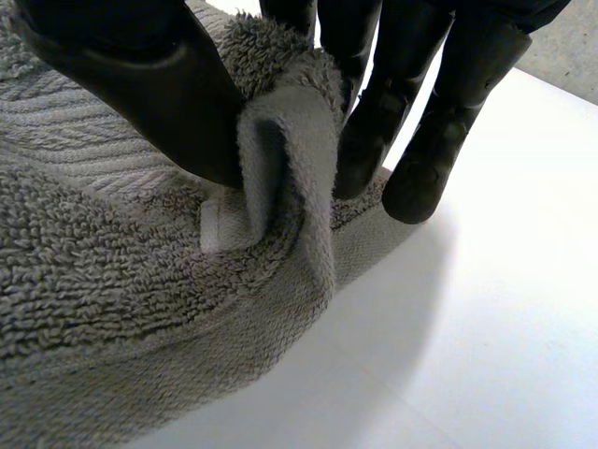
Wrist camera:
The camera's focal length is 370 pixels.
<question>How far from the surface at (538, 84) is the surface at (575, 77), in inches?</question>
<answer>Around 2.6 inches.</answer>
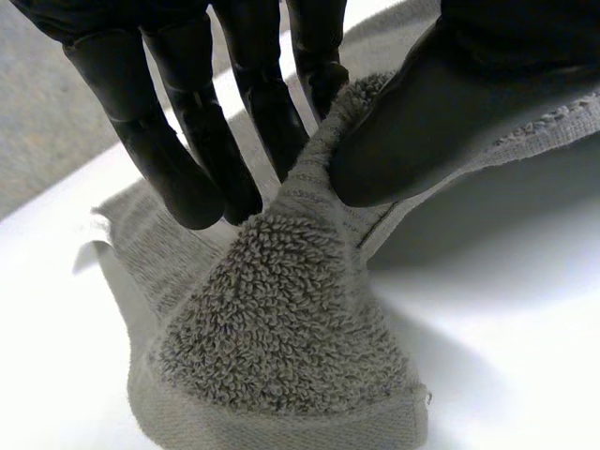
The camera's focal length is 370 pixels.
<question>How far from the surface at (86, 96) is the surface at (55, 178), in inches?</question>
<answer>Around 5.3 inches.</answer>
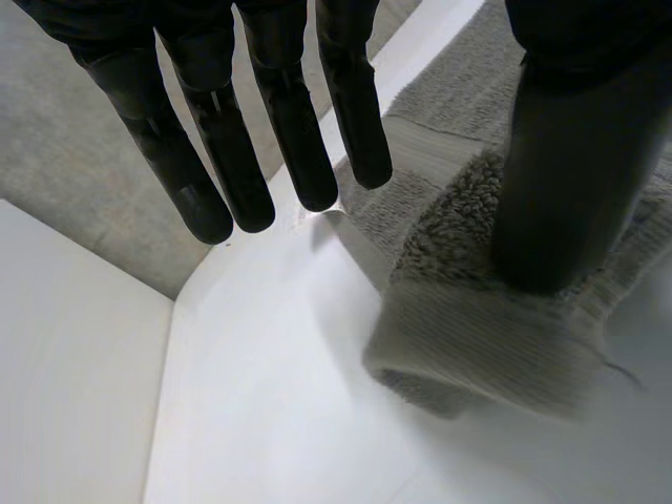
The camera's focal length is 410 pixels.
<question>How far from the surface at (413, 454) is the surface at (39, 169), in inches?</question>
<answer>Around 24.2 inches.</answer>
